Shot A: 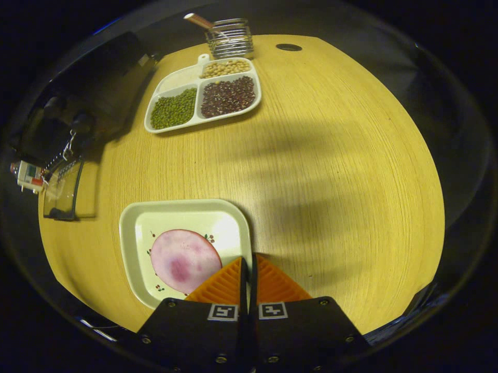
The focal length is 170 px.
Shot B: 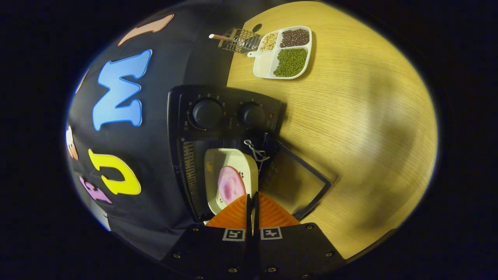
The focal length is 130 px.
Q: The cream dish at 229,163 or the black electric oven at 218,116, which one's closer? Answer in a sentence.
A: The black electric oven at 218,116 and the cream dish at 229,163 differ in depth, and the closer of them is the black electric oven.
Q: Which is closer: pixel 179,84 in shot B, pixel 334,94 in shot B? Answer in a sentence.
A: Between pixel 334,94 in shot B and pixel 179,84 in shot B, the nearer to the camera turns out to be pixel 334,94 in shot B.
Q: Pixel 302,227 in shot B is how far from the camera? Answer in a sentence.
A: Looking through the camera, pixel 302,227 in shot B is about 61 millimeters away.
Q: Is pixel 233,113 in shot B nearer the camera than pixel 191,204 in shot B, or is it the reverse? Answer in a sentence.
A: Looking at pixel 233,113 in shot B and pixel 191,204 in shot B, the camera sits closer to pixel 233,113 in shot B.
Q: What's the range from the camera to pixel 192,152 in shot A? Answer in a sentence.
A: Pixel 192,152 in shot A sits 174 millimeters from the camera.
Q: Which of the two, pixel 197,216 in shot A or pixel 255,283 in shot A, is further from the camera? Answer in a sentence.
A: Comparing how far pixel 197,216 in shot A and pixel 255,283 in shot A are from the camera, the farther is pixel 197,216 in shot A.
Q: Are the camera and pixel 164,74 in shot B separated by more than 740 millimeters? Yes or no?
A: No
